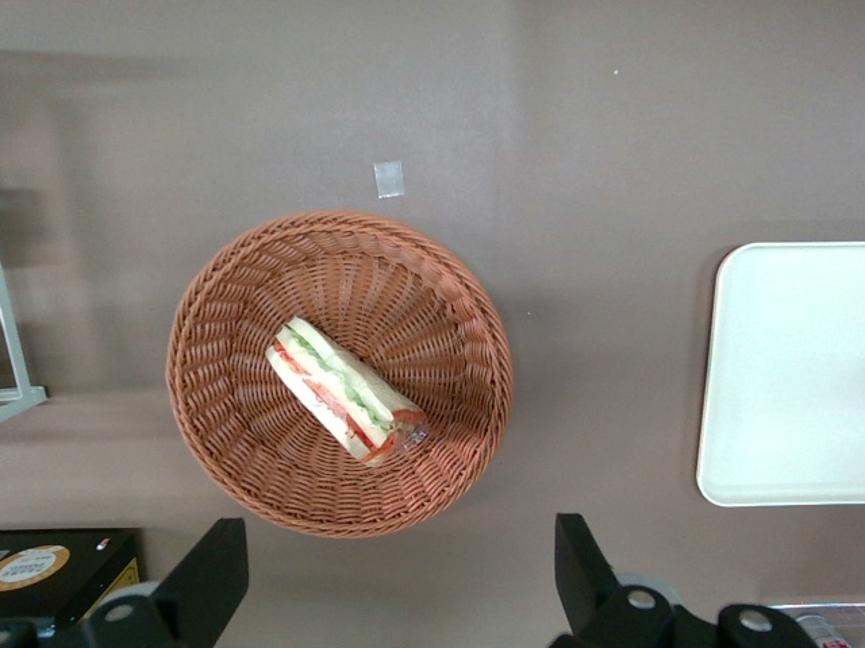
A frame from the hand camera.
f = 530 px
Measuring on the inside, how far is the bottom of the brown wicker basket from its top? Approximately 4.5 cm
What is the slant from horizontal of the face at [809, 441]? Approximately 0°
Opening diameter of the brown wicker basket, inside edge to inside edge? Approximately 27.6 cm
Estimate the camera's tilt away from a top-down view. Approximately 11°
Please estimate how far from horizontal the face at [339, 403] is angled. Approximately 39°
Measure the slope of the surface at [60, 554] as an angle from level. Approximately 89°
